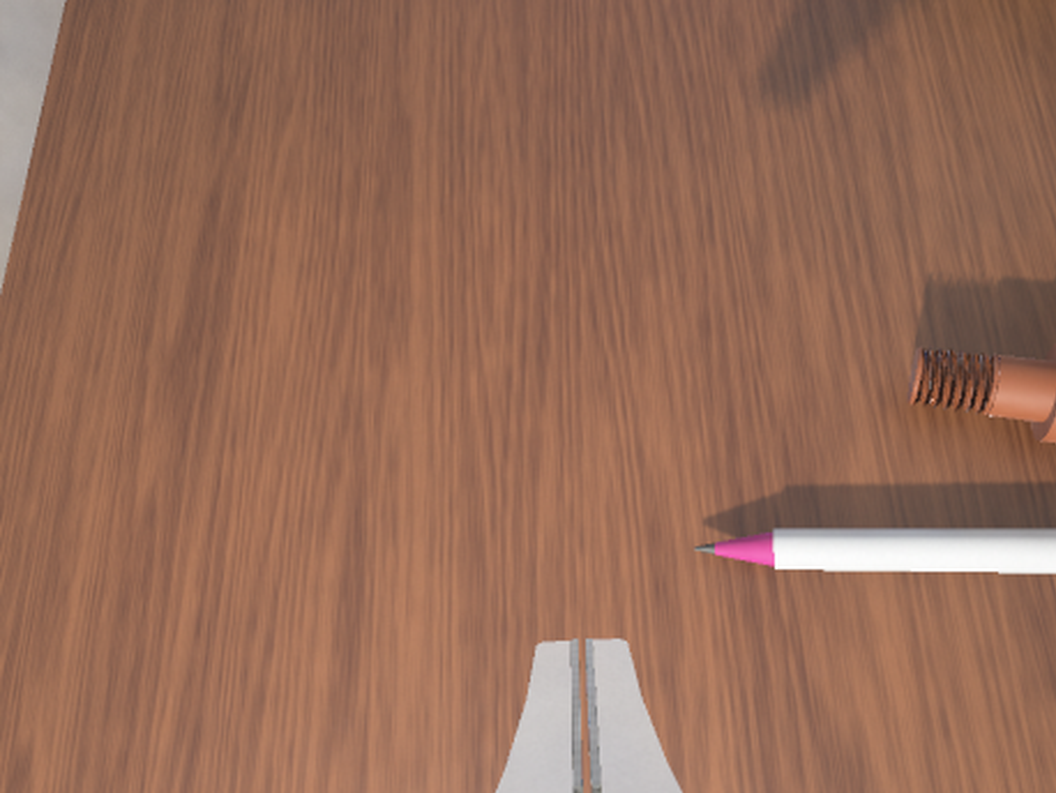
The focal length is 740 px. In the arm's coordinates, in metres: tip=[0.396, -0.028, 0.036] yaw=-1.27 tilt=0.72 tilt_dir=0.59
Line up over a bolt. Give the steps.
Bolt: pixel (1024, 388)
Going straight down, the gripper lands at: (668, 662)
Gap right in the image ≈ 0.095 m
Gap up in the image ≈ 0.060 m
Image right, in the arm's axes = (cos(yaw), sin(yaw)) = (cos(-1.27), sin(-1.27)) = (0.296, -0.955)
Image up, in the arm's axes = (-sin(yaw), cos(yaw)) = (0.955, 0.296)
Move = gap right × image right + gap up × image up = 0.095 × (0.296, -0.955) + 0.060 × (0.955, 0.296) = (0.085, -0.073) m
Goal = tip + move = (0.396, -0.028) + (0.085, -0.073) = (0.481, -0.101) m
Distance to move = √(0.085² + (-0.073)²) = 0.112 m
Lined up already (within 0.02 m)? 0.112 ≥ 0.02, so no
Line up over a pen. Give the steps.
Pen: pixel (932, 549)
Going straight down, the gripper lands at: (668, 662)
Gap right in the image ≈ 0.069 m
Gap up in the image ≈ 0.024 m
Image right, in the arm's axes = (cos(yaw), sin(yaw)) = (cos(-1.27), sin(-1.27)) = (0.296, -0.955)
Image up, in the arm's axes = (-sin(yaw), cos(yaw)) = (0.955, 0.296)
Move = gap right × image right + gap up × image up = 0.069 × (0.296, -0.955) + 0.024 × (0.955, 0.296) = (0.043, -0.059) m
Goal = tip + move = (0.396, -0.028) + (0.043, -0.059) = (0.439, -0.087) m
Distance to move = √(0.043² + (-0.059)²) = 0.073 m
Lined up already (within 0.02 m)? 0.073 ≥ 0.02, so no
